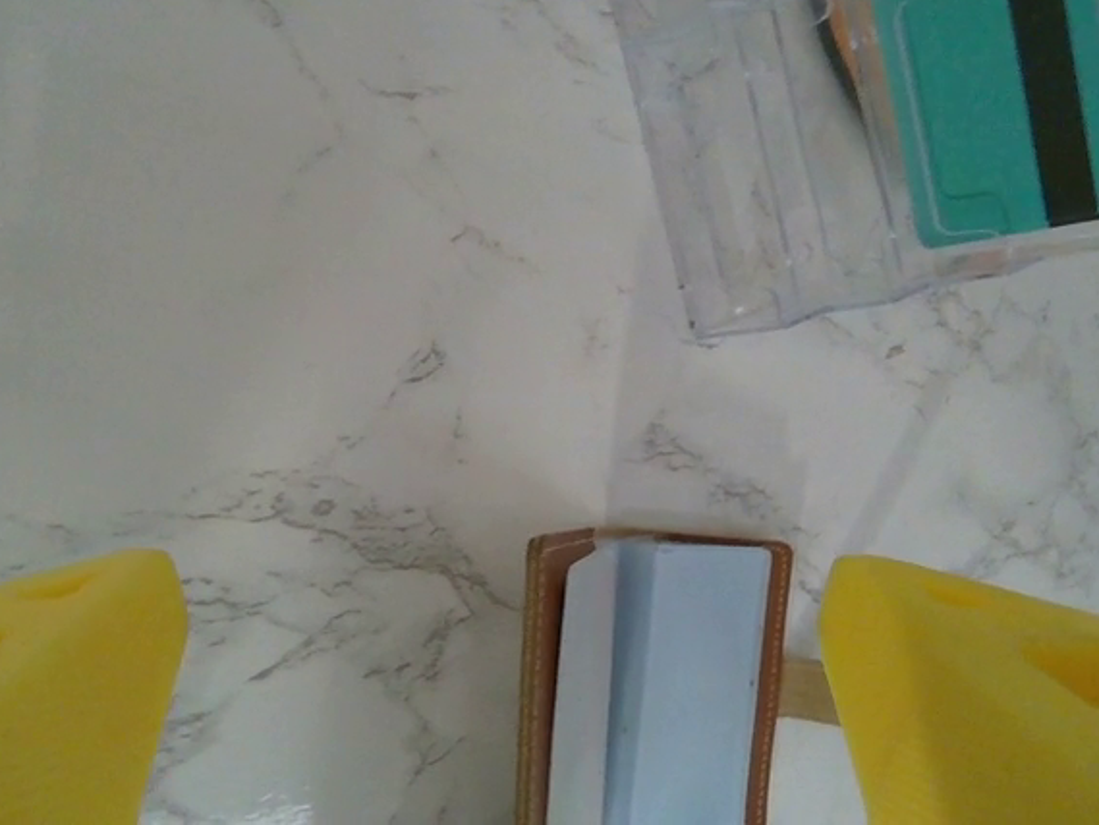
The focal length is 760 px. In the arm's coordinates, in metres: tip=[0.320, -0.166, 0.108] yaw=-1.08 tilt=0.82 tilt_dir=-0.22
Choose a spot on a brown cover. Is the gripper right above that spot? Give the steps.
Brown cover: pixel (537, 617)
Going straight down, the gripper lands at: (265, 507)
Offset right in the image ≈ 0.046 m
Offset up in the image ≈ -0.021 m
Image right, in the arm's axes = (cos(yaw), sin(yaw)) = (cos(-1.08), sin(-1.08)) = (0.471, -0.882)
Image up, in the arm's axes = (-sin(yaw), cos(yaw)) = (0.882, 0.471)
Move = offset right × image right + offset up × image up = 0.046 × (0.471, -0.882) + (-0.021) × (0.882, 0.471) = (0.003, -0.050) m
New position = tip + move = (0.320, -0.166) + (0.003, -0.050) = (0.323, -0.216) m
Length of the move = √(0.003² + (-0.050)²) = 0.050 m
Lined up (within 0.02 m)? 0.050 ≥ 0.02, so no
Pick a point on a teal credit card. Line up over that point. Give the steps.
Teal credit card: pixel (991, 37)
Going straight down, the gripper lands at: (265, 507)
Offset right in the image ≈ 0.182 m
Offset up in the image ≈ 0.133 m
Image right, in the arm's axes = (cos(yaw), sin(yaw)) = (cos(-1.08), sin(-1.08)) = (0.471, -0.882)
Image up, in the arm's axes = (-sin(yaw), cos(yaw)) = (0.882, 0.471)
Move = offset right × image right + offset up × image up = 0.182 × (0.471, -0.882) + 0.133 × (0.882, 0.471) = (0.203, -0.098) m
New position = tip + move = (0.320, -0.166) + (0.203, -0.098) = (0.523, -0.264) m
Length of the move = √(0.203² + (-0.098)²) = 0.225 m
Already lined up (within 0.02 m)? 0.225 ≥ 0.02, so no
